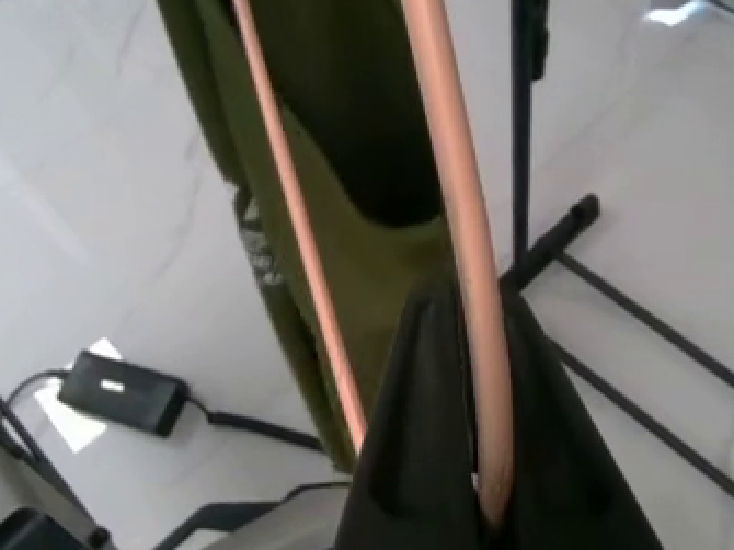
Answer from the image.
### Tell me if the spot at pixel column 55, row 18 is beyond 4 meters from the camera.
no

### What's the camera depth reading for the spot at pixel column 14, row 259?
The camera is 1.46 meters from the spot at pixel column 14, row 259.

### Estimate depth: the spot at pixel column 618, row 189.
About 1.31 meters from the camera.

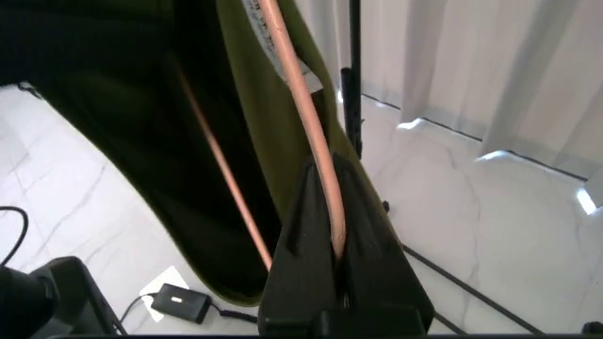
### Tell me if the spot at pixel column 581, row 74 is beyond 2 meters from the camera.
no

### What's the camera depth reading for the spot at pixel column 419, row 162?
The camera is 1.42 meters from the spot at pixel column 419, row 162.

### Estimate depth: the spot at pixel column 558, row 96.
About 1.10 meters from the camera.

